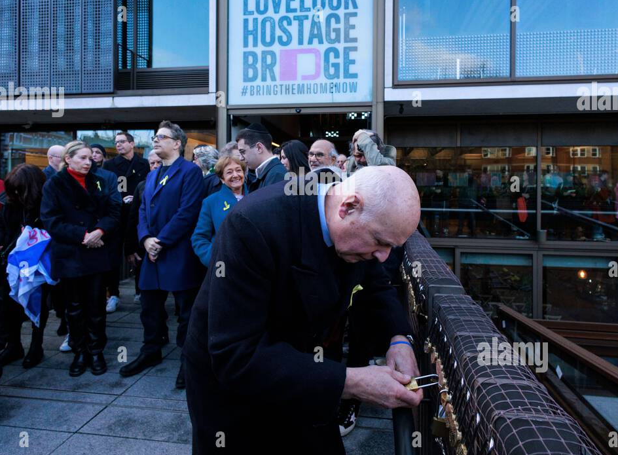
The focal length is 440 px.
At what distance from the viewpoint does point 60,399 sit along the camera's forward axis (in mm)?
4031

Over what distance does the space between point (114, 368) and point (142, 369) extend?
0.31 m

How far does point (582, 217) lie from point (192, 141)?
844 cm

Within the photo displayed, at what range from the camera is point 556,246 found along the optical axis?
28.6ft

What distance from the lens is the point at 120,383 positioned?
4321 millimetres

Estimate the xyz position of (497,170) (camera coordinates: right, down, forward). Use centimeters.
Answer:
(390, -119, 908)

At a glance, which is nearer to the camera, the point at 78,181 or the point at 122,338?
the point at 78,181

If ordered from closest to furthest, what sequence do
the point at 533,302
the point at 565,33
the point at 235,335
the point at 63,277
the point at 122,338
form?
the point at 235,335 < the point at 63,277 < the point at 122,338 < the point at 565,33 < the point at 533,302

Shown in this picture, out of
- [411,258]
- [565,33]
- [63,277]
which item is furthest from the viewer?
[565,33]

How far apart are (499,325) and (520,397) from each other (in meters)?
5.24

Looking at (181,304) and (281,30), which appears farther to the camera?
(281,30)

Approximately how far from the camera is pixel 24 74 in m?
8.93

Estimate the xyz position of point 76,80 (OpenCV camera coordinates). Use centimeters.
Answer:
(-457, -290, 877)

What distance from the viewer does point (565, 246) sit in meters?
8.71

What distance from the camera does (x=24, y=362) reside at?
4742 millimetres

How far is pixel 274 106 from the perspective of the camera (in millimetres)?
8023

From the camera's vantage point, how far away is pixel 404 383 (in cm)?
155

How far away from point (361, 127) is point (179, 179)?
7059mm

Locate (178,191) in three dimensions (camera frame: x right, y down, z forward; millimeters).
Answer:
(-1297, -362, 4442)

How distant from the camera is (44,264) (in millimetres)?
4693

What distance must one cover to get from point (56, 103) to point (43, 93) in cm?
32

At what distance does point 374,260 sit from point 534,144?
838 centimetres

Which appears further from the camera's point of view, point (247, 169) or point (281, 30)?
point (281, 30)
